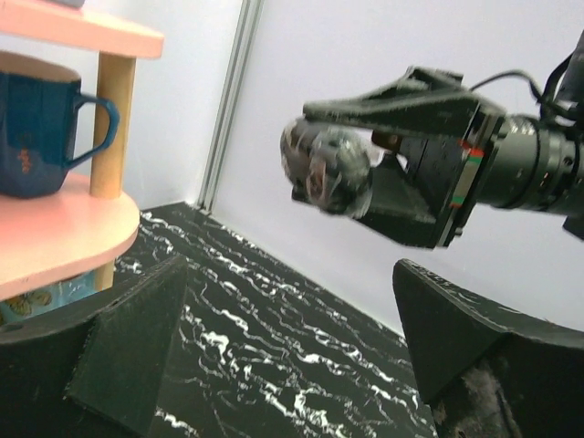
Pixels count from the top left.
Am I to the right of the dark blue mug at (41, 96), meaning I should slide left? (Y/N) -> Y.
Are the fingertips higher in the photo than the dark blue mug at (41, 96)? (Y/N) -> N.
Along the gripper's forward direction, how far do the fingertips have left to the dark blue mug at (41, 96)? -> ~6.8 in.
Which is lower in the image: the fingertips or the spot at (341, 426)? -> The spot at (341, 426).
